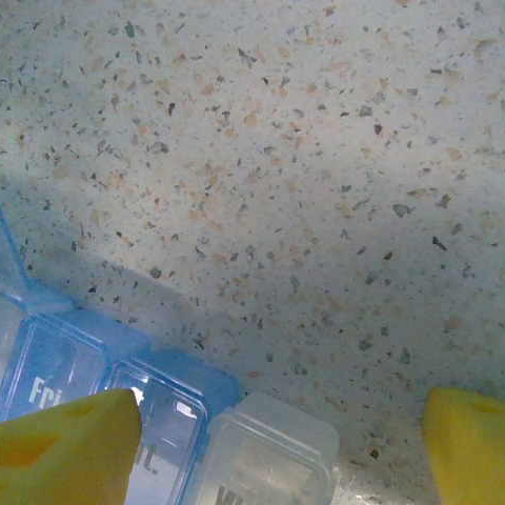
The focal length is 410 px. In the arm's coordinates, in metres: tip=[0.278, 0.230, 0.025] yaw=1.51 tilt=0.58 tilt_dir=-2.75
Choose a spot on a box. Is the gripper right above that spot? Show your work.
Box: pixel (270, 452)
Where the gripper would land: (286, 402)
Gap right in the picture ≈ -0.002 m
Gap up in the picture ≈ -0.008 m
Picture right, in the arm's axes = (cos(yaw), sin(yaw)) = (cos(1.51), sin(1.51)) = (0.061, 0.998)
Picture up, in the arm's axes = (-sin(yaw), cos(yaw)) = (-0.998, 0.061)
Move = gap right × picture right + gap up × picture up = -0.002 × (0.061, 0.998) + (-0.008) × (-0.998, 0.061) = (0.008, -0.002) m
Goal = tip + move = (0.278, 0.230) + (0.008, -0.002) = (0.286, 0.228) m
Length of the move = √(0.008² + (-0.002)²) = 0.008 m
Lined up (within 0.02 m)? 0.008 < 0.02, so yes
